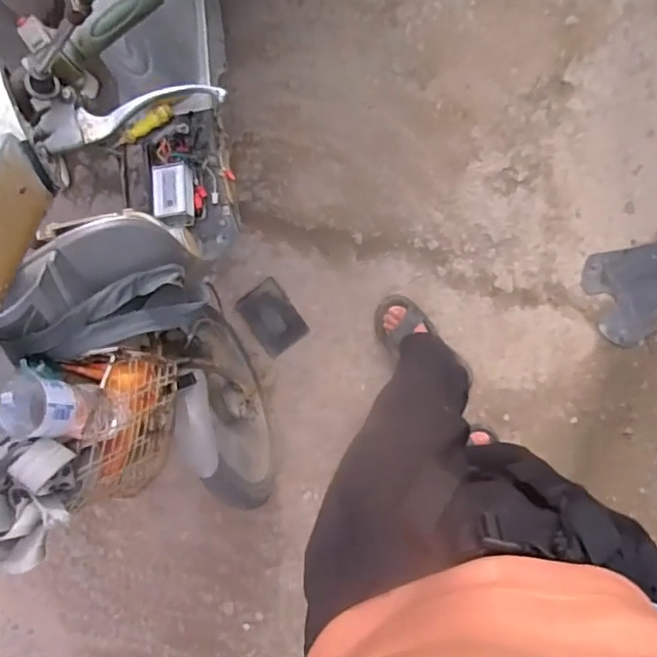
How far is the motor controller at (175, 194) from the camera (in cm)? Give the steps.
Endpoints: (174, 162), (174, 224)
True span ~ 12.0 cm
Span in pixels = 224 - 162 = 62 px
Focal length ~ 570 px
Distance = focal length * true span / span in pixels = 570 * 12.0 / 62 = 110.3 cm
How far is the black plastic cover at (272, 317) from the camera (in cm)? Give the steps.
Endpoints: (250, 289), (292, 345)
True span ~ 17.6 cm
Span in pixels = sqrt((292 - 250)**2 + (345 - 289)**2) = 70 px
Distance = focal length * true span / span in pixels = 570 * 17.6 / 70 = 143.3 cm
